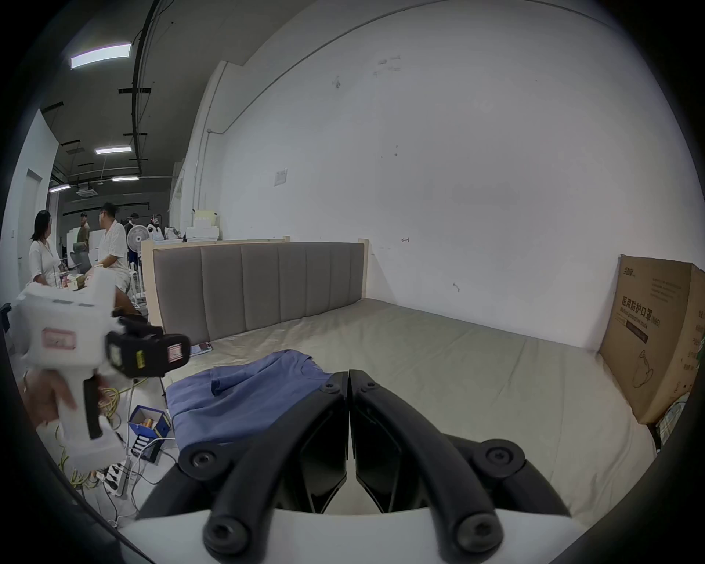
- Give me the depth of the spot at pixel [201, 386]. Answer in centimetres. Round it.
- The spot at pixel [201, 386] sits about 40 centimetres away.
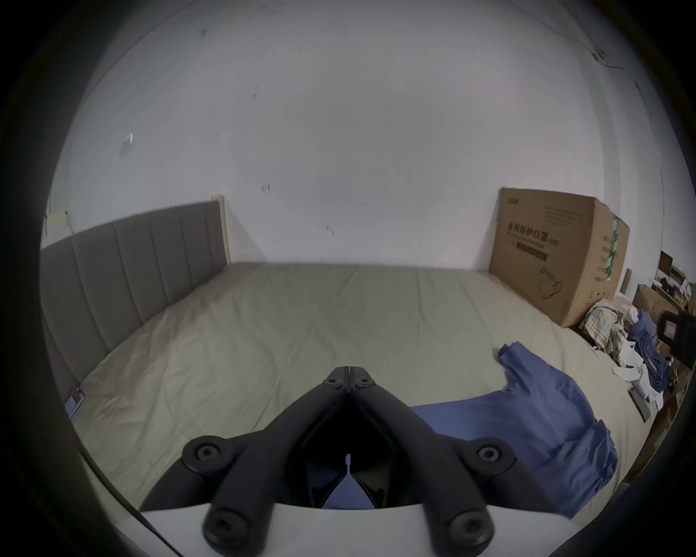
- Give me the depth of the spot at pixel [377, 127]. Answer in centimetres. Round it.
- The spot at pixel [377, 127] sits about 79 centimetres away.
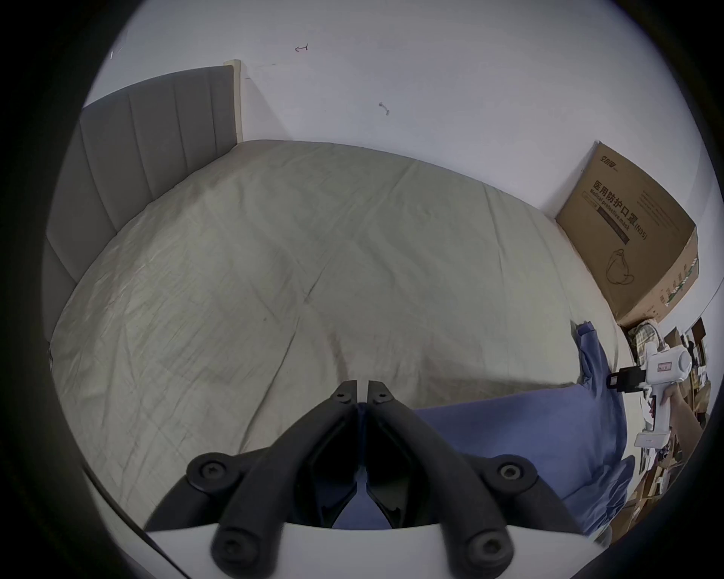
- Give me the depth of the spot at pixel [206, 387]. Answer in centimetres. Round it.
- The spot at pixel [206, 387] sits about 16 centimetres away.
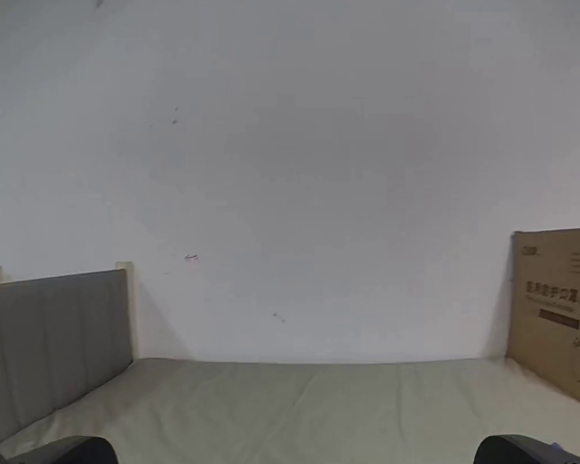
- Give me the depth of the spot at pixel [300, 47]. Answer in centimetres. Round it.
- The spot at pixel [300, 47] sits about 119 centimetres away.
